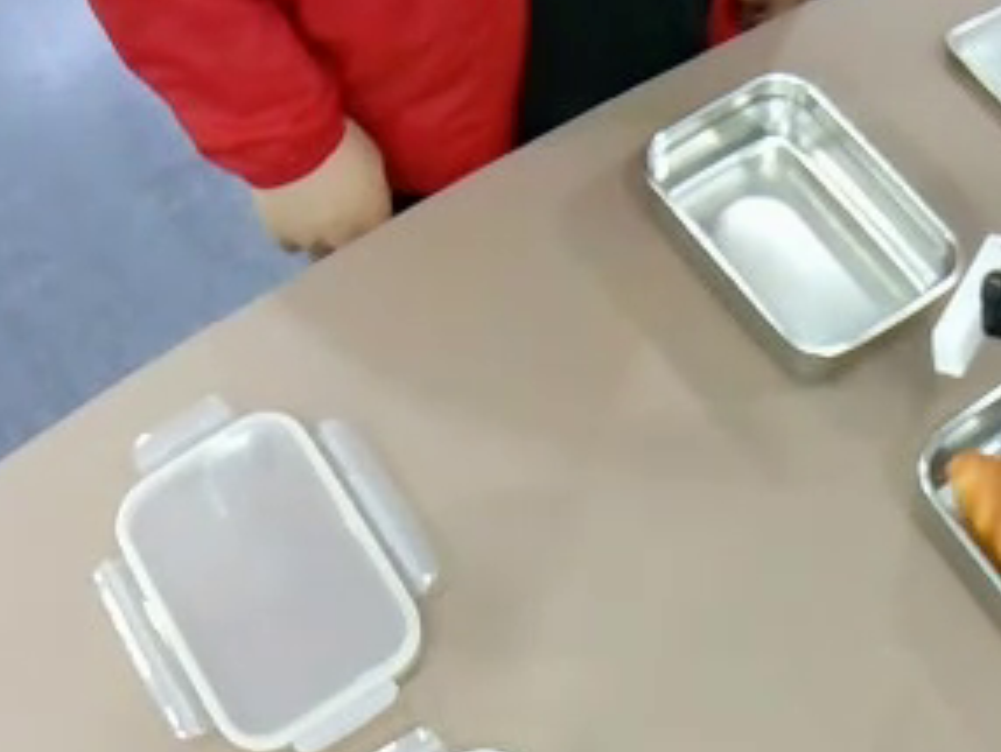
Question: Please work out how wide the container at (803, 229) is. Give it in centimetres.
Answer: ~18.1 centimetres

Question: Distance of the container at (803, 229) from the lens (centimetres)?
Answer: ~78.2 centimetres

